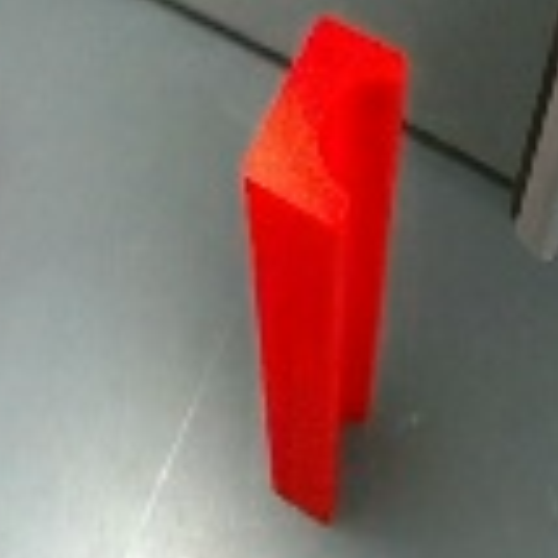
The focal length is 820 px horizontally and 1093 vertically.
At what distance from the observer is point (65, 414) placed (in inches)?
12.37

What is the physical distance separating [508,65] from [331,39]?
169 millimetres

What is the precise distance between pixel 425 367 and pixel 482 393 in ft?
0.074

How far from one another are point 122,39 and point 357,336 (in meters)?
0.184

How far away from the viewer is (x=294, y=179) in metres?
0.169

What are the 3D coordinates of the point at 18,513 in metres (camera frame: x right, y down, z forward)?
(-0.092, 0.061, 0.301)

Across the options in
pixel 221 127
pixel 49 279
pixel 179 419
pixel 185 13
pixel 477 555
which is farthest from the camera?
pixel 185 13

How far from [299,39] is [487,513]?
170 millimetres

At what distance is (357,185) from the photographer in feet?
0.668

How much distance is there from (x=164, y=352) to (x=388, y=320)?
0.289ft

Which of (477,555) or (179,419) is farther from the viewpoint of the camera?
(179,419)

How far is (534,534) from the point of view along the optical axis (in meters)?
0.292

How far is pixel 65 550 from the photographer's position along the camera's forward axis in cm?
29.6

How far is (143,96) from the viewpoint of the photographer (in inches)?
14.49

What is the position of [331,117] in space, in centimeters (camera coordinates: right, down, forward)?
(1.2, -2.7, 17.8)

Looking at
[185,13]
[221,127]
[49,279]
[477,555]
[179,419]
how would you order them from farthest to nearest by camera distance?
[185,13] > [221,127] > [49,279] > [179,419] > [477,555]

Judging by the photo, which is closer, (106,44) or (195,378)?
(195,378)

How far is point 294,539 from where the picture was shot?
0.294 m

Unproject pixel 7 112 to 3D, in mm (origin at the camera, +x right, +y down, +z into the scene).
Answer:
(-122, -57, 367)

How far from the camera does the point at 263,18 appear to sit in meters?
0.363

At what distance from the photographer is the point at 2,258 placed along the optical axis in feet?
1.114

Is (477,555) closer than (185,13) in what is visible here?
Yes

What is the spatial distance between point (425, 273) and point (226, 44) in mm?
126
